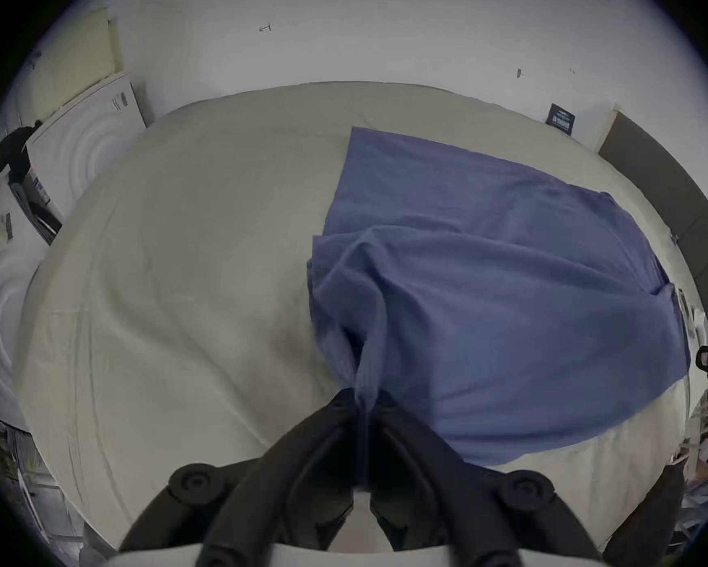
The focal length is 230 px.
Let me check the distance from the spot at pixel (536,366) to the spot at pixel (237,226). Give it in mm. Use a full sentence.
distance from the spot at pixel (536,366) to the spot at pixel (237,226) is roughly 297 mm
From this vantage point, how far off is the spot at pixel (237,226) in mm? Use a full sentence.
From the lens, the spot at pixel (237,226) is about 181 mm away.
The spot at pixel (213,139) vs the spot at pixel (377,190): is the first one farther from the camera? (Y/N)
Y
Is it the spot at pixel (467,304) or the spot at pixel (368,180) that's closer to the camera? Use a full sentence.
Of the spot at pixel (467,304) and the spot at pixel (368,180), the lower depth value goes to the spot at pixel (467,304).
distance from camera to the spot at pixel (524,402) in mm? Use a full sentence.
Looking through the camera, the spot at pixel (524,402) is about 148 mm away.
What depth does the camera see the spot at pixel (536,366) at in mm? Use a full sentence.
The range from the camera to the spot at pixel (536,366) is 158 mm.
The spot at pixel (368,180) and the spot at pixel (467,304): distance in mm? Use a full sentence.
The 3D distance between the spot at pixel (368,180) and the spot at pixel (467,304) comes to 158 mm.
How distant is the spot at pixel (213,139) from the spot at pixel (524,402) in mm? Use a full sentence.
distance from the spot at pixel (524,402) to the spot at pixel (213,139) is roughly 545 mm
